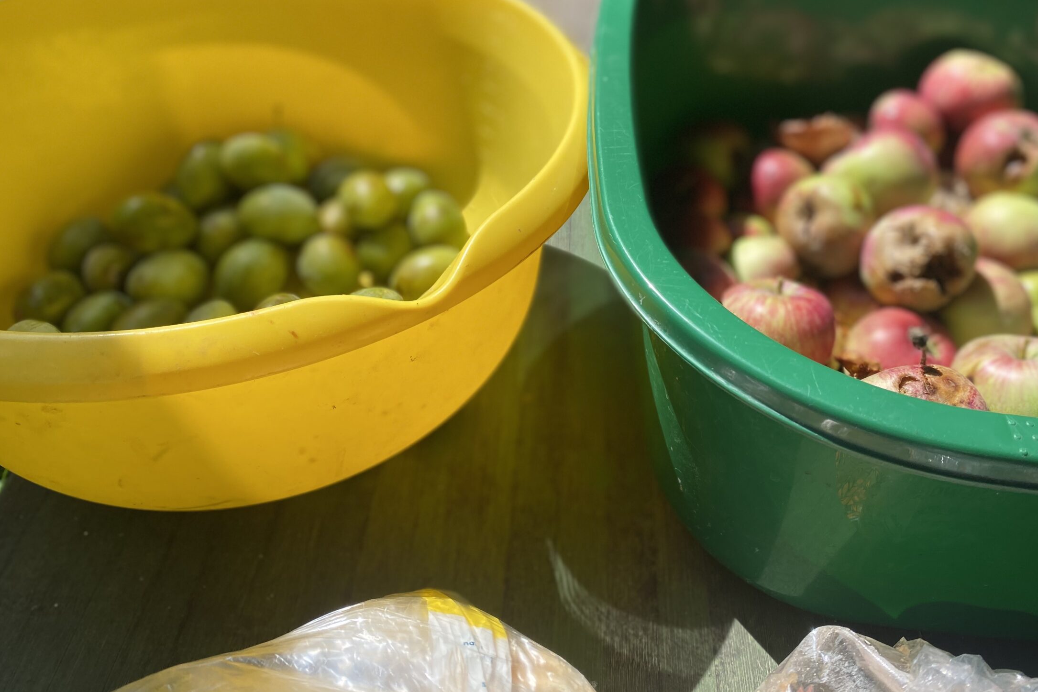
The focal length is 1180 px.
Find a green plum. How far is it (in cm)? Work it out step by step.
Location: (153, 222)
Edges: (111, 218), (196, 225)
Apparent size = √((196 - 111)² + (225 - 218)²) = 85 px
Real size ≈ 4.2 cm
Depth = focal length · real size / apparent size = 1180 · 4.2 / 85 = 58.3 cm
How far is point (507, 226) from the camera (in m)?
0.426
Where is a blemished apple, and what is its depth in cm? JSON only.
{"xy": [1032, 377], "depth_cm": 46.7}
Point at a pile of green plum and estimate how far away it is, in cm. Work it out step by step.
Location: (245, 239)
Edges: (21, 294), (458, 206)
Apparent size = √((458 - 21)² + (294 - 206)²) = 446 px
Real size ≈ 22.3 cm
Depth = focal length · real size / apparent size = 1180 · 22.3 / 446 = 59.0 cm
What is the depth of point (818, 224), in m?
0.567
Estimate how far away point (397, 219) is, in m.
0.608
